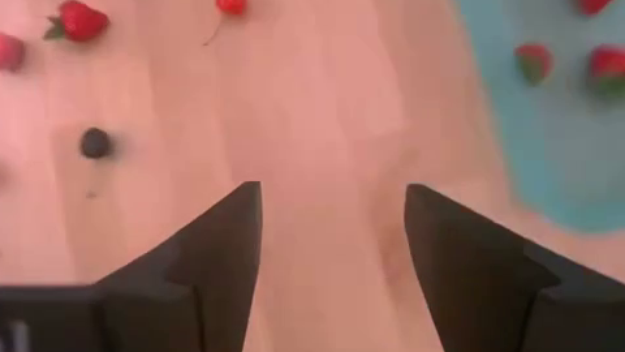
**Question:** What planar move lines the claw up with the small strawberry at (533,54), no forward motion?
**Answer:** Move 6.4 inches to the right and 0.4 inches up.

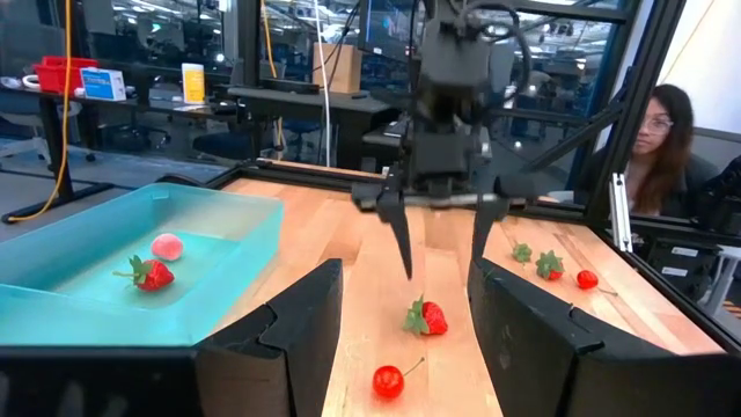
**Question:** What planar move lines the claw up with the container at (71,305), no forward motion?
**Answer:** Move 9.1 inches to the left and 4.0 inches down.

